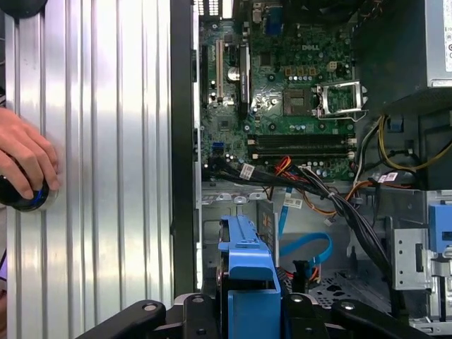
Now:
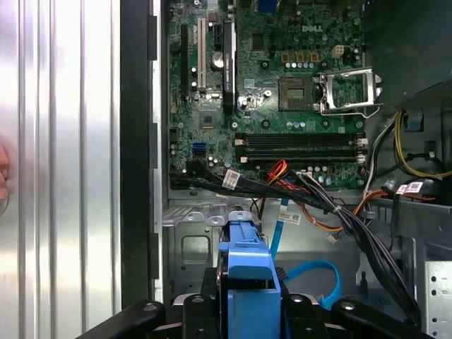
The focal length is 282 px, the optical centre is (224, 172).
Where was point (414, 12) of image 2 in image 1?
[390, 39]
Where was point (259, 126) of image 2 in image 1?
[267, 129]
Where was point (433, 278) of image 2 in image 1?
[400, 241]
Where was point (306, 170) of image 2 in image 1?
[306, 164]
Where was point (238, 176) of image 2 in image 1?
[252, 168]
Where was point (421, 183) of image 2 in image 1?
[396, 174]
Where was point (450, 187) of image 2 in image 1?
[422, 177]
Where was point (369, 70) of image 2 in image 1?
[357, 83]
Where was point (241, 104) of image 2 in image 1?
[252, 110]
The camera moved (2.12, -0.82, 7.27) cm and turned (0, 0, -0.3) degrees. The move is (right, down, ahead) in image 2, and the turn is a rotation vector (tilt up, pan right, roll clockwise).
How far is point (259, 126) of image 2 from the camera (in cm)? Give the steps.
In image 1: (267, 129)
Lens distortion: small
Without the rotation = (267, 129) rotated by (0, 0, 0.3) degrees = (267, 129)
Parallax in x = 267 − 259 = 8 px, too small to triangulate
Estimated depth ≈ 34.8 cm
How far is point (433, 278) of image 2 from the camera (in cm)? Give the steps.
In image 1: (400, 241)
Lens distortion: small
Without the rotation = (400, 241) rotated by (0, 0, 0.3) degrees = (400, 242)
Parallax in y = 242 − 278 = -36 px
Pixels from centre = 242 − 172 = 70 px
Depth = (focal length × move down − pixels from centre × move ahead) / parallax = (282 × (-0.82) − 70 × 7.27) / (-36) = (-231.24 − 508.9) / (-36) = -740.14 / (-36) = 20.6 cm
